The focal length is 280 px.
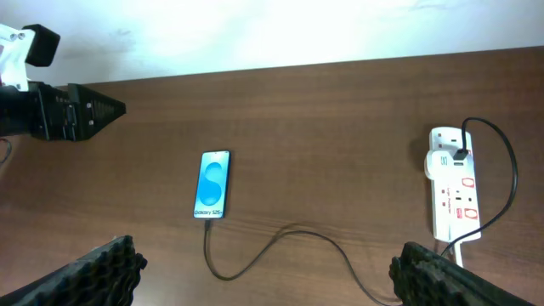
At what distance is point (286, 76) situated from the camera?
0.702 metres

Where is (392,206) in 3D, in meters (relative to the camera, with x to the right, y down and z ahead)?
(0.231, 0.103, 0.516)

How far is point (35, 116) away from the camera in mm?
316

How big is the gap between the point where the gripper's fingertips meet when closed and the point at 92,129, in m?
0.337

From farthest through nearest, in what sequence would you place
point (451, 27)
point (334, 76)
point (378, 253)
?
1. point (334, 76)
2. point (451, 27)
3. point (378, 253)

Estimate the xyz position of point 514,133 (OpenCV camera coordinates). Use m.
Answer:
(0.454, -0.034, 0.506)

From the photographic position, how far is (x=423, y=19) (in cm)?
52.8

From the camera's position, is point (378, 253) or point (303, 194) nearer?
point (378, 253)

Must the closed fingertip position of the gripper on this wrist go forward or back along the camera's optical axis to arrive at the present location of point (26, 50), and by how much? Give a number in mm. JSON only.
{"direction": "forward", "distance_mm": 214}

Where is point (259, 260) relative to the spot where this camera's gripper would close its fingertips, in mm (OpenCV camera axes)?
(-19, 180, 451)

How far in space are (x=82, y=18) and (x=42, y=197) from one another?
0.508m

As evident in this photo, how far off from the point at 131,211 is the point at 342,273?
50.9cm

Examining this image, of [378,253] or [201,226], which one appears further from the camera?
[201,226]

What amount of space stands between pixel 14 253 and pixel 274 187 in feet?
2.373

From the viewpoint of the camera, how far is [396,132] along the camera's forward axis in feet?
1.864

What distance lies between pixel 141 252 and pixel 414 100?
2.262 ft

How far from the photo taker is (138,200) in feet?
2.240

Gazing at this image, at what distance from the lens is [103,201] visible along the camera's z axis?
71.1 cm

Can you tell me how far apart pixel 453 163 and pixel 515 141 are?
0.152 m

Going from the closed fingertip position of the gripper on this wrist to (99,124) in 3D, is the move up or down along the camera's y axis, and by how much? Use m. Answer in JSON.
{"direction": "up", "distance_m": 0.070}

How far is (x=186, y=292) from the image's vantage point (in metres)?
0.562

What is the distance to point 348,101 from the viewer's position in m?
0.625

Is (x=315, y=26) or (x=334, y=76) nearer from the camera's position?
(x=315, y=26)

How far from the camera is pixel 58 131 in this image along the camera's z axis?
32.1 cm

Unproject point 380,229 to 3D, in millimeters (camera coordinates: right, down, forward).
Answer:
(204, 143, 507)

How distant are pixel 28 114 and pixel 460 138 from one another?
657 mm

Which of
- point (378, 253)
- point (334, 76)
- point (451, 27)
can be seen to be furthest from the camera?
point (334, 76)
